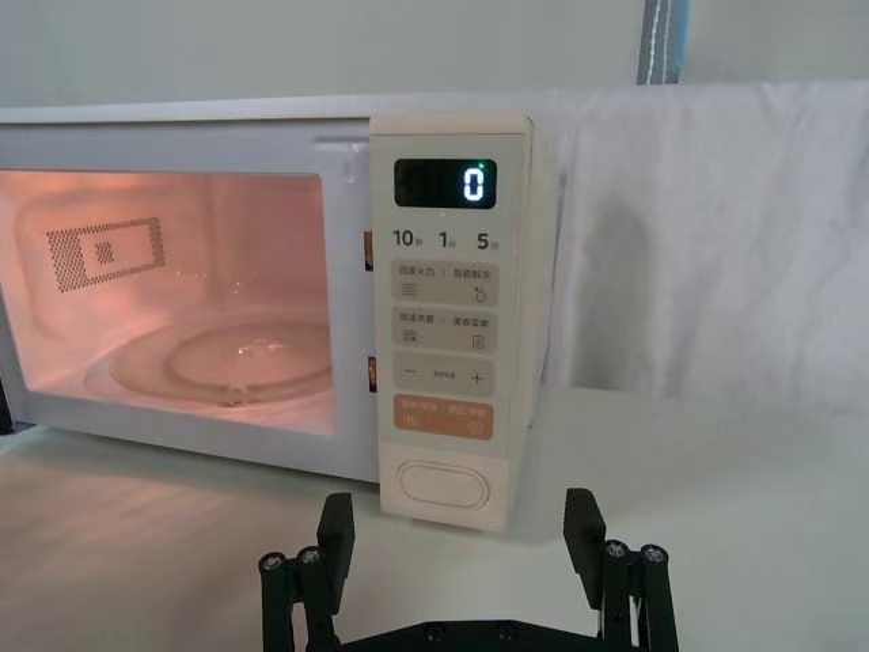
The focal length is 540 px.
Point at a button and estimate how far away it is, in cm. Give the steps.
Position in the image: (436, 482)
Edge pixels: (397, 476), (488, 492)
Apparent span = √((488 − 397)² + (492 − 476)²) = 92 px
Real span ≈ 5.7 cm
Distance from the camera = focal length × real span ÷ apparent span = 540 × 5.7 ÷ 92 = 33.5 cm
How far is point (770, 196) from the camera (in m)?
0.547
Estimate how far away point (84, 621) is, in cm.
28.2
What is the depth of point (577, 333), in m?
0.641
